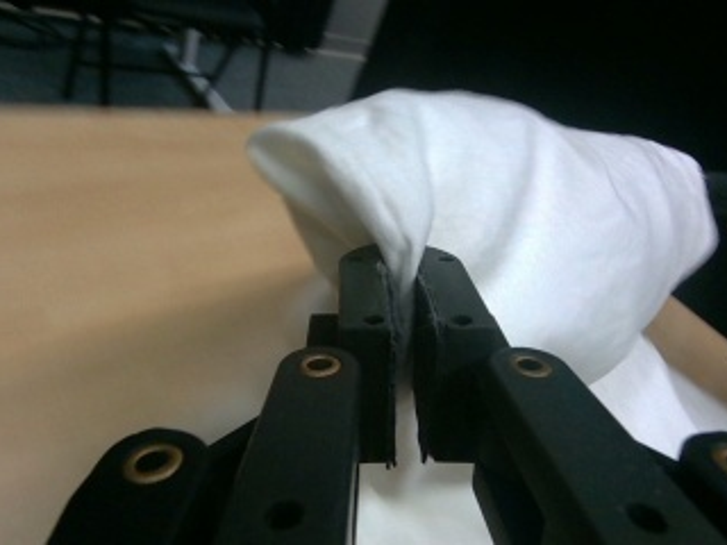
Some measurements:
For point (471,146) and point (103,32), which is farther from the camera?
Point (103,32)
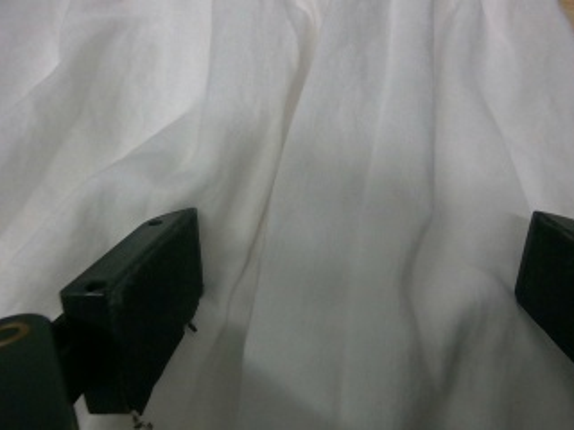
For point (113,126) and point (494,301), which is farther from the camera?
Point (113,126)
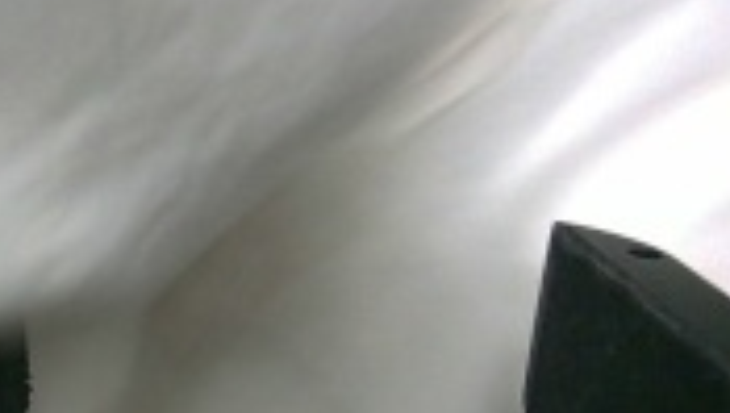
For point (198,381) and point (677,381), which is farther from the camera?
Point (198,381)
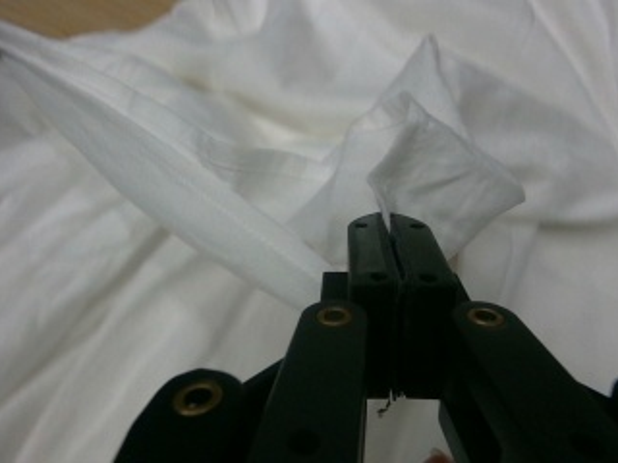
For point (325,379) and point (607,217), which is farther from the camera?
Point (607,217)
